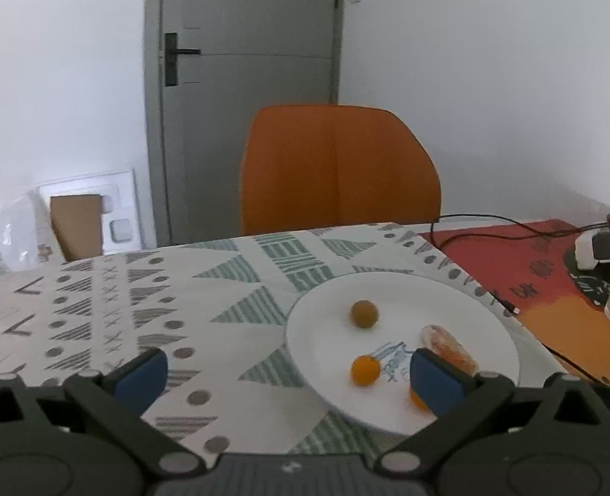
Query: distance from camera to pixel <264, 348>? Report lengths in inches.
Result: approximately 13.1 inches
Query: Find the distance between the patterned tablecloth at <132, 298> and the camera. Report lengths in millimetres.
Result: approximately 385 millimetres
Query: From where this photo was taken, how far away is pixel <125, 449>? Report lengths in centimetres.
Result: approximately 6.0 centimetres
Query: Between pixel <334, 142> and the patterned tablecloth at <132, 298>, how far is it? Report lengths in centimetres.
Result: approximately 59.0 centimetres
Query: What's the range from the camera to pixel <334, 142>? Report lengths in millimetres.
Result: approximately 829 millimetres
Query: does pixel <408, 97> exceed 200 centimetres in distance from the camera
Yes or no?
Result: no
